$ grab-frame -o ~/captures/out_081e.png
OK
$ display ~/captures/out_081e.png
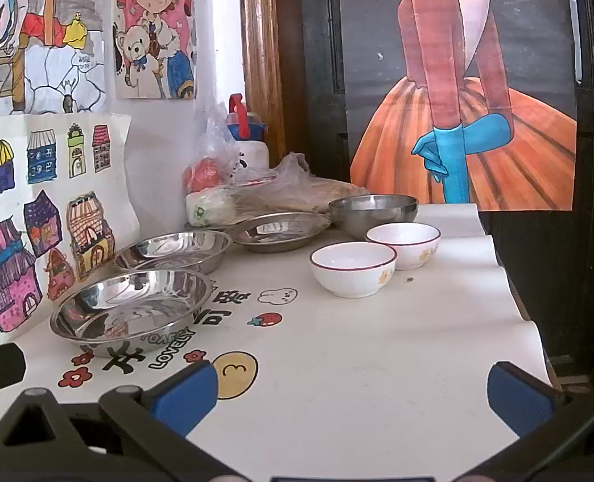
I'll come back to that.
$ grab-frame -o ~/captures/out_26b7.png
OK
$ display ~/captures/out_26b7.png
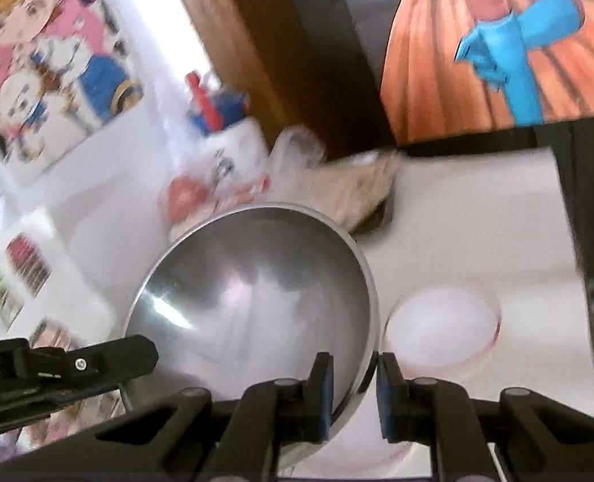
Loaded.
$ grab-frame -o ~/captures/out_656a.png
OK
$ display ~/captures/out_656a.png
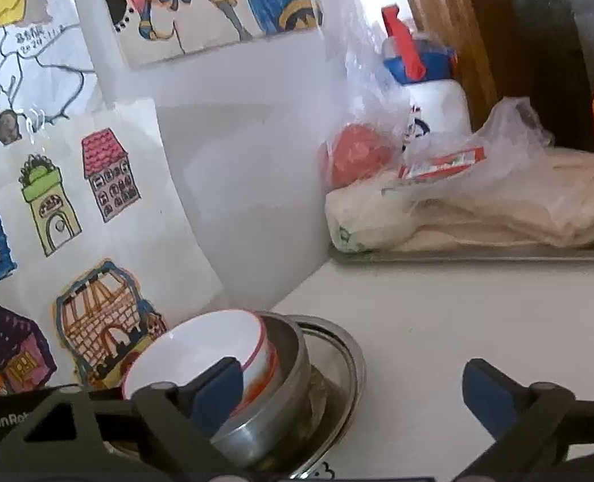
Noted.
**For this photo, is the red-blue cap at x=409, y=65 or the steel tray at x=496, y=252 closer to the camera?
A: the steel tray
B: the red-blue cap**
A

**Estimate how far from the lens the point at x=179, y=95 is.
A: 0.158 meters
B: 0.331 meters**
B

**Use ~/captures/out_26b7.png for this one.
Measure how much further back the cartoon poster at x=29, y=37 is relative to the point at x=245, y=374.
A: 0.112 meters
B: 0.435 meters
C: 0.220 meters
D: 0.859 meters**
C

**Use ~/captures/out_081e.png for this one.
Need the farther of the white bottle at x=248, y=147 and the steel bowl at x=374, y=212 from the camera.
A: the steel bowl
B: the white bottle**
B

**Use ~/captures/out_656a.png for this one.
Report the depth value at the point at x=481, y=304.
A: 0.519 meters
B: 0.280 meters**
B

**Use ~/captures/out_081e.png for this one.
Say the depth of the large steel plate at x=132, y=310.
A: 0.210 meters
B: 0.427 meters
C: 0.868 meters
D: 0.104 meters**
B

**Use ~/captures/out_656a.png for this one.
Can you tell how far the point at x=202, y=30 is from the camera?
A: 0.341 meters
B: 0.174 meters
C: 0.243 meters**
A

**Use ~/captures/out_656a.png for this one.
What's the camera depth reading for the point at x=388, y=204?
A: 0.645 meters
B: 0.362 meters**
B

